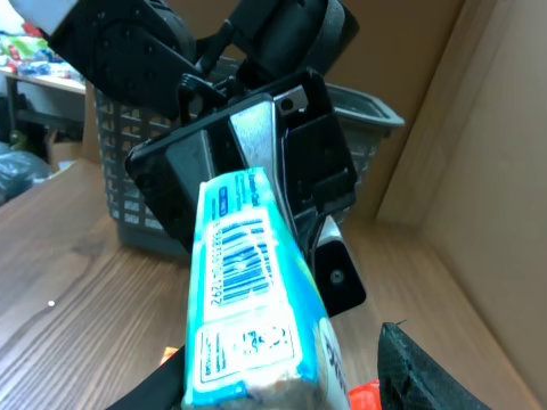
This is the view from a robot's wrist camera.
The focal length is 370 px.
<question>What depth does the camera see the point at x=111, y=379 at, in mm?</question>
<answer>About 376 mm from the camera.</answer>
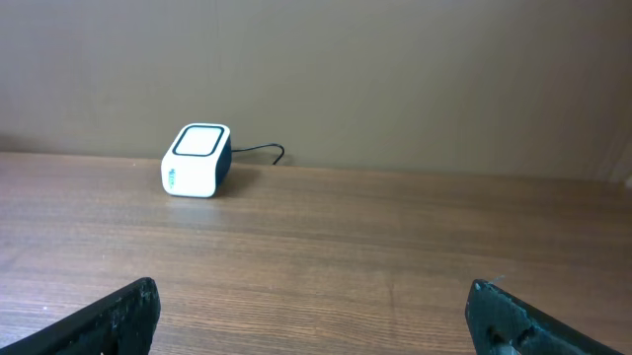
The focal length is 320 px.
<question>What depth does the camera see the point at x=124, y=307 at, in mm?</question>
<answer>About 78 mm from the camera.</answer>
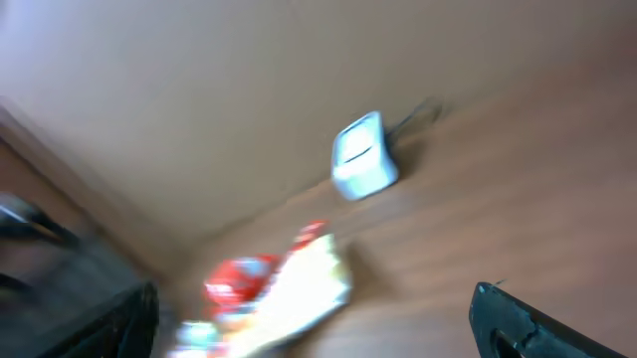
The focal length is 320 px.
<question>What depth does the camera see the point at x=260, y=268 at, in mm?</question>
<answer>About 558 mm from the camera.</answer>
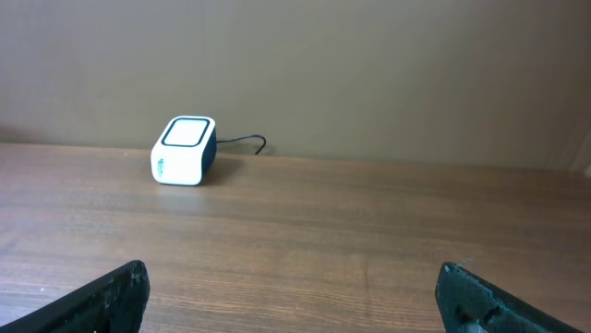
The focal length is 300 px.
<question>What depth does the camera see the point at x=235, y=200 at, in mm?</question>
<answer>About 480 mm from the camera.</answer>
